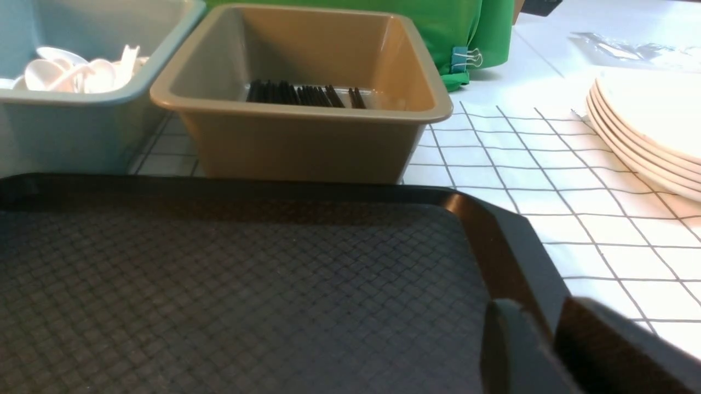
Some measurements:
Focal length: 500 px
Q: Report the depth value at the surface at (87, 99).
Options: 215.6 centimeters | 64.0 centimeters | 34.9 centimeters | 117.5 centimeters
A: 34.9 centimeters
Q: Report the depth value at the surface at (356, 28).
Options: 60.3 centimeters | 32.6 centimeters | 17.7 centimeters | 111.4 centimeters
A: 60.3 centimeters
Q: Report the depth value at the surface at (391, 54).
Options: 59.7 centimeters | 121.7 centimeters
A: 59.7 centimeters
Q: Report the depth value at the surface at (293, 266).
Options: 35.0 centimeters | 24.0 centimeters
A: 35.0 centimeters
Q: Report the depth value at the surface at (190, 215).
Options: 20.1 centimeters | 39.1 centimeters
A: 39.1 centimeters
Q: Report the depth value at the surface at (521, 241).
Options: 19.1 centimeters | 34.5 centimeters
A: 34.5 centimeters
